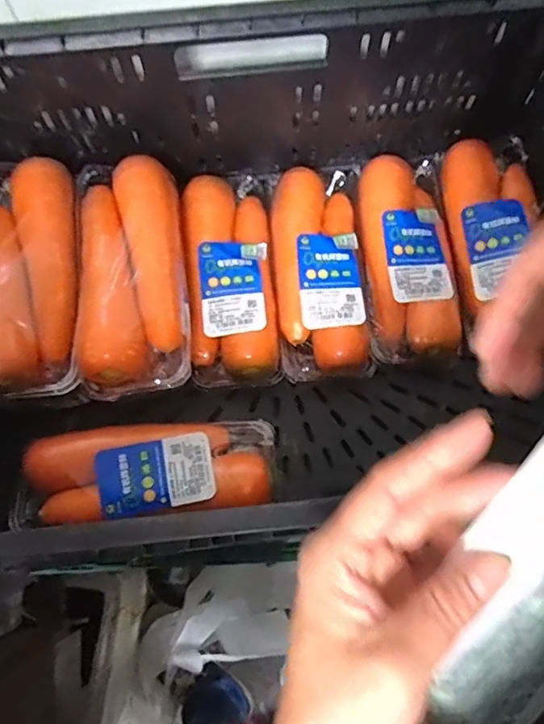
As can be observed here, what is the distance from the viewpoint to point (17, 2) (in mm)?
476

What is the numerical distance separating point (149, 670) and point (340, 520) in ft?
3.53

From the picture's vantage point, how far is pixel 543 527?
21.6cm

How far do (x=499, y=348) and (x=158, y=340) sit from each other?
0.988 feet

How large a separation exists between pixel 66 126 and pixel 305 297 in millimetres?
279

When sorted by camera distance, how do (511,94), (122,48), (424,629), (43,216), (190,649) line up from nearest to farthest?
(424,629)
(122,48)
(43,216)
(511,94)
(190,649)

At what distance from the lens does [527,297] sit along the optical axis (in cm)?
27.0

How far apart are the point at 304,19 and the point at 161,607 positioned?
3.474ft

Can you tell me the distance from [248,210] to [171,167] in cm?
9.2

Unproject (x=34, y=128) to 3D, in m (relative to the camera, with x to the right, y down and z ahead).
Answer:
(-0.224, -0.220, 0.534)

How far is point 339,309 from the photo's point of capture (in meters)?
0.55

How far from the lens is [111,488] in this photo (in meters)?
0.49

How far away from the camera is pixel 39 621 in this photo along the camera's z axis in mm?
823

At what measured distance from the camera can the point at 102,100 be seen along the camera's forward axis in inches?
20.16

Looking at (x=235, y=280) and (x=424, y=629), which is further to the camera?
(x=235, y=280)

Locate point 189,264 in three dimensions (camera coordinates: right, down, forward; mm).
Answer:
(-82, -97, 563)

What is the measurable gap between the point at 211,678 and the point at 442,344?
2.985 ft

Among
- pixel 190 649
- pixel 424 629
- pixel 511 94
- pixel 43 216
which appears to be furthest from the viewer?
pixel 190 649

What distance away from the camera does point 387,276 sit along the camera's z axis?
56.6 centimetres

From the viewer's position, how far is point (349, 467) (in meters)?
0.55

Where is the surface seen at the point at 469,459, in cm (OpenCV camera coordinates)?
(7.3, 3.6, 20.9)

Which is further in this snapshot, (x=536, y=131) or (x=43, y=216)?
(x=536, y=131)
